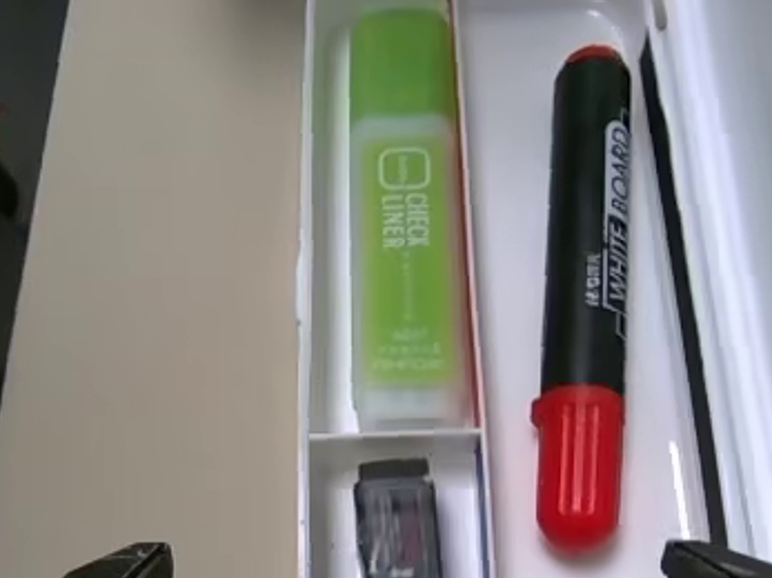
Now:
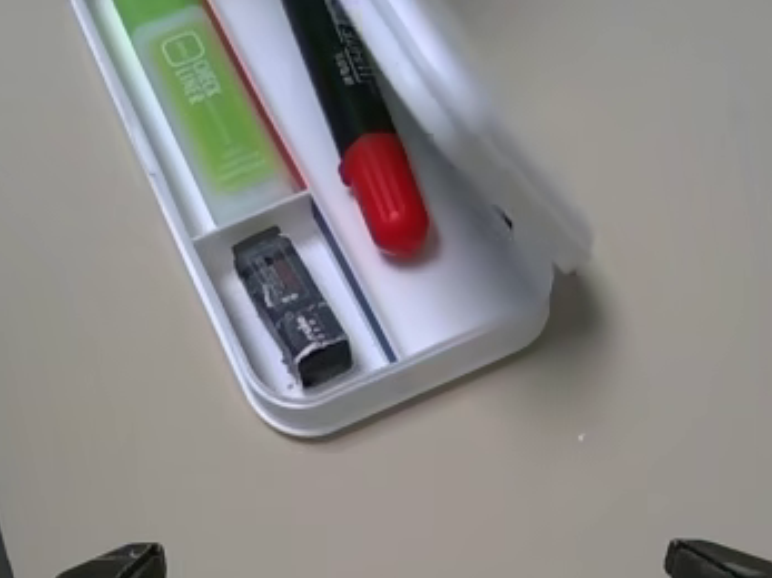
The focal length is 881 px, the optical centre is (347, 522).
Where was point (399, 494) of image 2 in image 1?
out of view
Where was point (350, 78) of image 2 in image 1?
[595, 296]
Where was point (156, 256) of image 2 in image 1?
[271, 423]
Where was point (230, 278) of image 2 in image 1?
[343, 492]
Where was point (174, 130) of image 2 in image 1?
[353, 271]
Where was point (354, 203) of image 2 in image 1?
[535, 455]
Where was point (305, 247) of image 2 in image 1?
[451, 492]
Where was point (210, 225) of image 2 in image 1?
[347, 412]
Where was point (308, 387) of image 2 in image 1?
out of view
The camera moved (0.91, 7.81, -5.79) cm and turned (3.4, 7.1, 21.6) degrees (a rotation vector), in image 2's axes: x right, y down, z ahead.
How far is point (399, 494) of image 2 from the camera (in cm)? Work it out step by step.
Match in image 1: out of view, so can't triangulate
Depth by eye ≈ 22.3 cm
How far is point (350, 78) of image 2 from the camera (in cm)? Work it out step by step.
Match in image 1: (595, 296)
Lens distortion: small
Corrected for the turn = (595, 296) rotated by (-3.4, -7.1, -21.6) degrees = (394, 301)
Disparity in y = 301 - 78 = 223 px
Pixels from centre = 301 - 522 = -221 px
Depth = (focal length * move down - pixels from centre * move ahead) / disparity = (881 * 7.81 - (-221) * (-5.79)) / 223 = (6880.61 - 1279.59) / 223 = 5601.02 / 223 = 25.1 cm
